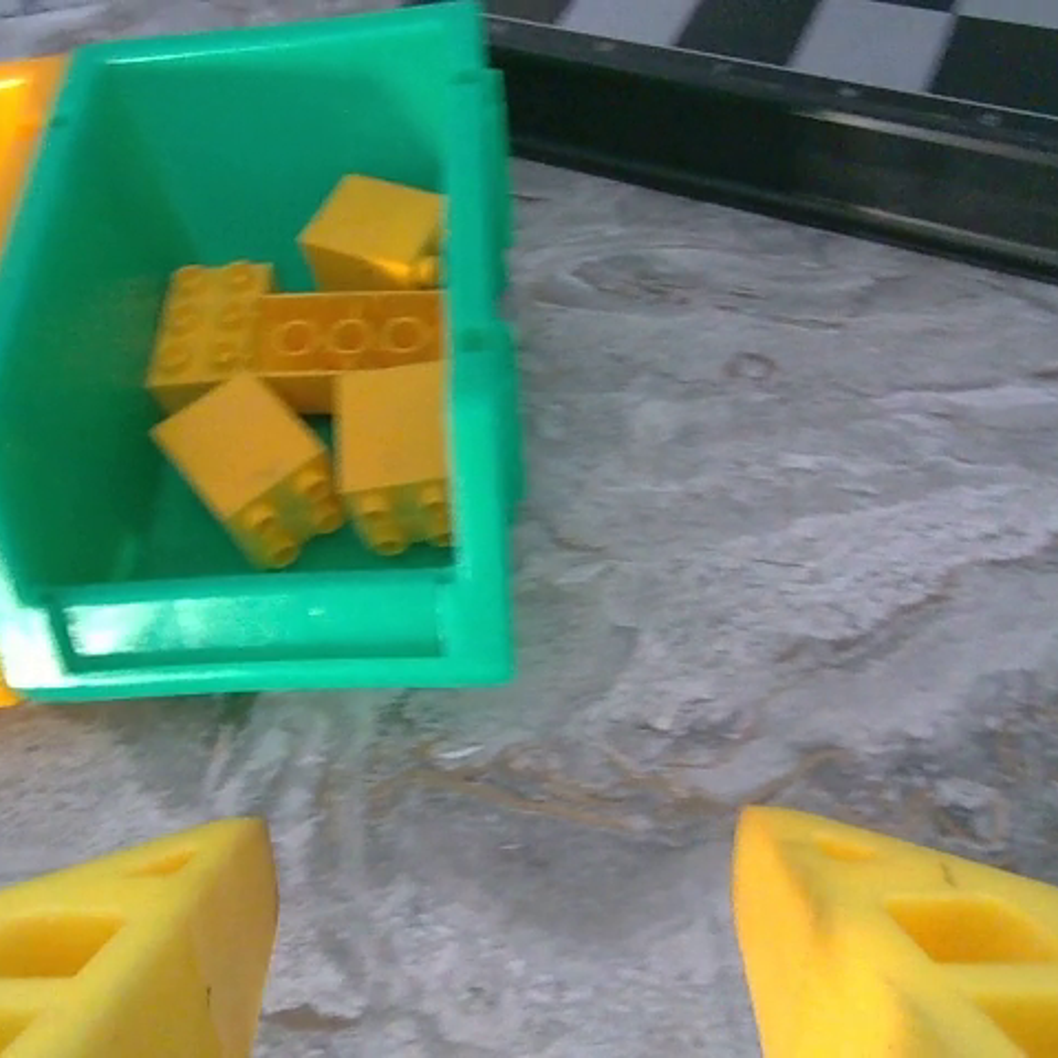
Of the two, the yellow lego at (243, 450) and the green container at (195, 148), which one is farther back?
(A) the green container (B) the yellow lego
(A)
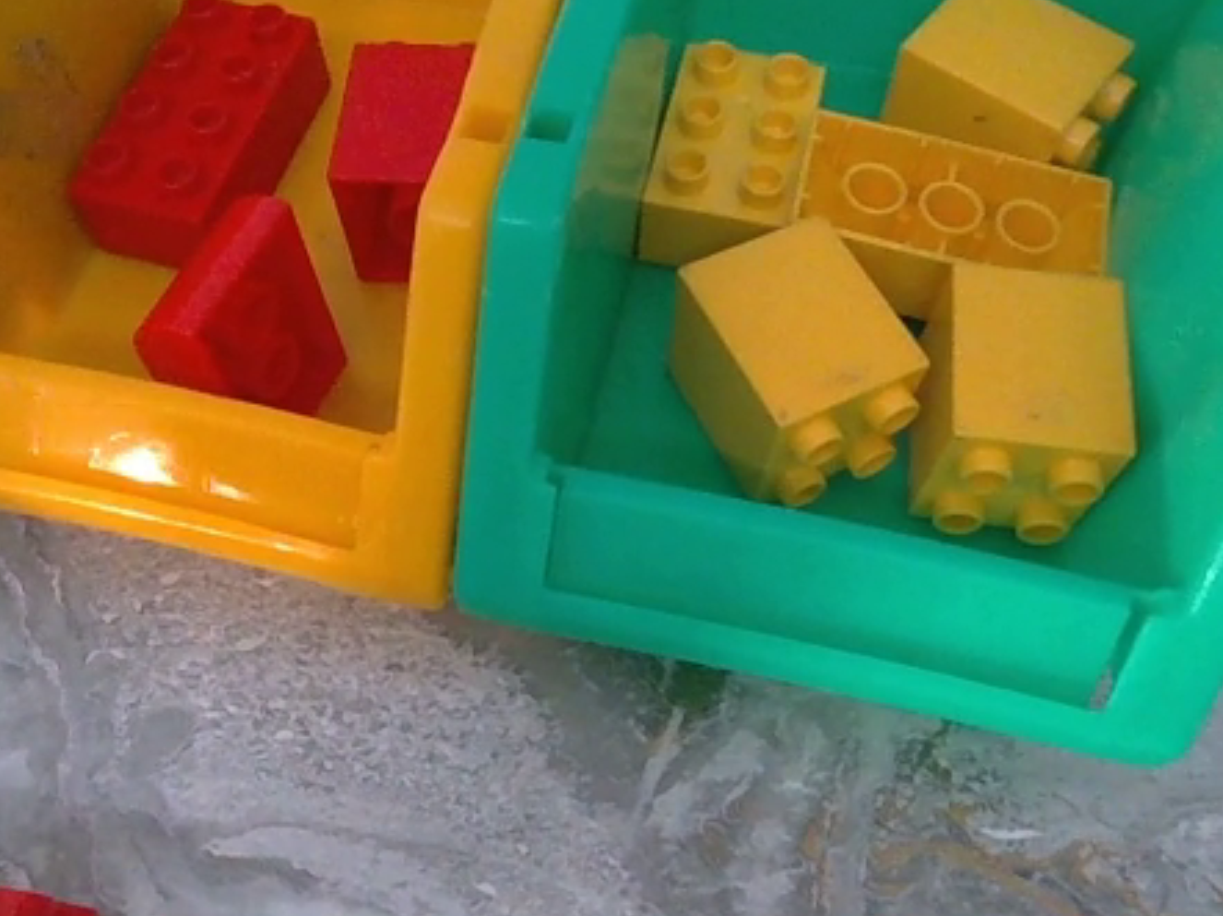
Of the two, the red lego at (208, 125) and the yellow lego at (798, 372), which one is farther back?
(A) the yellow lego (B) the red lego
(B)
